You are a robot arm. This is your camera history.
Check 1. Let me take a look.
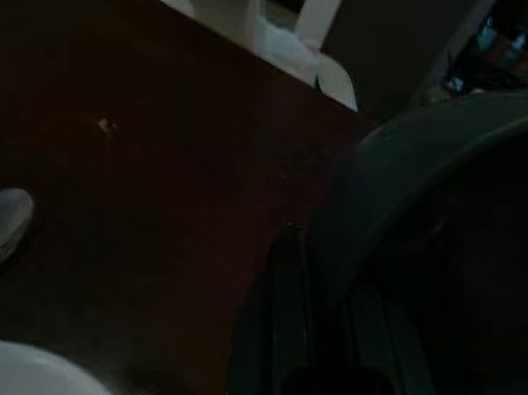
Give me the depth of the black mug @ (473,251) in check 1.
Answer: 13.1 cm
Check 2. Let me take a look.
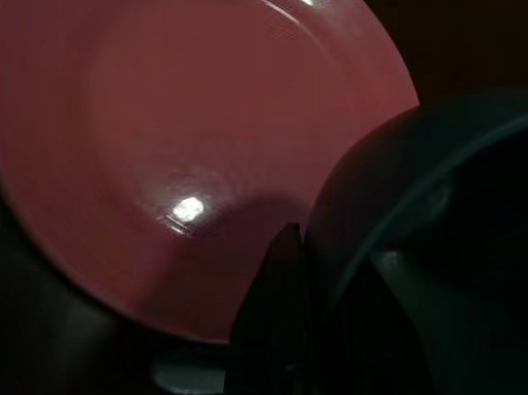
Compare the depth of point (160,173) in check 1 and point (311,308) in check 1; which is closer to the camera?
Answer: point (311,308) in check 1
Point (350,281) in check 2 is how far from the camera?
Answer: 7.1 cm
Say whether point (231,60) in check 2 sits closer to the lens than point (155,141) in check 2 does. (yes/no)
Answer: no
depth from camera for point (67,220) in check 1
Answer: 26.4 cm
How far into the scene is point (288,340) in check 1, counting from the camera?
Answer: 6.7 cm
